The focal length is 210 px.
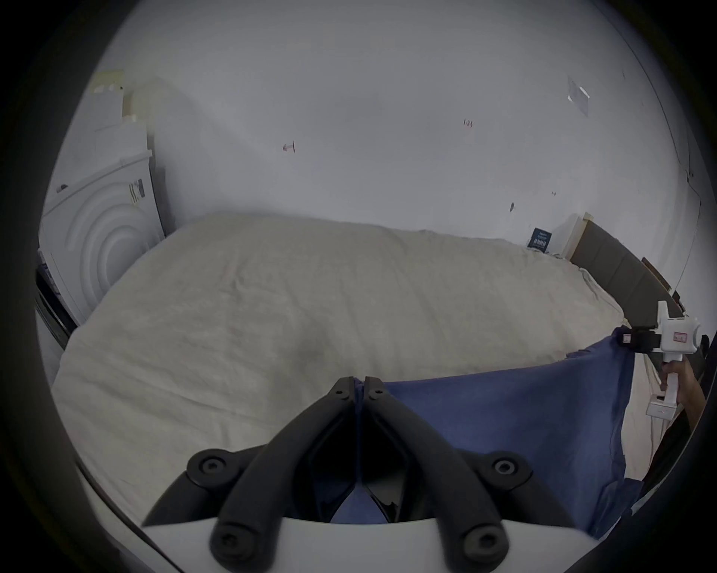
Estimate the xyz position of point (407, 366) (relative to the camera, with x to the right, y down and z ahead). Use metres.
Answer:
(0.076, 0.123, 0.313)

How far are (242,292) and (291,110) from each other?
2.130 ft

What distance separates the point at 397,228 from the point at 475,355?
625 mm

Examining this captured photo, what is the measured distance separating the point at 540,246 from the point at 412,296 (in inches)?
41.41

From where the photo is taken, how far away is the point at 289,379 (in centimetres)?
27.1

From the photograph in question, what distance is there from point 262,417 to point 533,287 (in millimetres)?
801

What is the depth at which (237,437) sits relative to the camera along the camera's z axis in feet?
0.63

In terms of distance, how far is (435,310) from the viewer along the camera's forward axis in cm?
42.3

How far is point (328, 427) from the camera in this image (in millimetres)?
68

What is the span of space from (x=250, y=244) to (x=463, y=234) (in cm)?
84.4

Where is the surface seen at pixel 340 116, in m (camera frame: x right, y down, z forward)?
(-0.064, -0.592, 0.575)

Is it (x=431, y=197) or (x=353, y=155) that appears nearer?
(x=353, y=155)

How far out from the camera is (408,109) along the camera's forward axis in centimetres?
55.6

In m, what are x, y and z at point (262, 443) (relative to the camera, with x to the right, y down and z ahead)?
(-0.118, 0.191, 0.196)

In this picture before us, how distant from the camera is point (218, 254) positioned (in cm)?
49.0

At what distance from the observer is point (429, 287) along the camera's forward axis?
486 millimetres

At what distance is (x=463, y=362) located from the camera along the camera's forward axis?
0.32 meters

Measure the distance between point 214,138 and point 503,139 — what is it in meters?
1.16

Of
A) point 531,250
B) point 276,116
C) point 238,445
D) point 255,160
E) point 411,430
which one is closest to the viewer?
point 411,430

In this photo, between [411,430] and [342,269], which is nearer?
[411,430]

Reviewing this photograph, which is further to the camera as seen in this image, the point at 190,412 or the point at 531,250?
the point at 531,250

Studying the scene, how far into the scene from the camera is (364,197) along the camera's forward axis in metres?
0.76

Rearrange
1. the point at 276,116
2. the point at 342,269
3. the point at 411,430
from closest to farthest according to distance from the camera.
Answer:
the point at 411,430 < the point at 342,269 < the point at 276,116
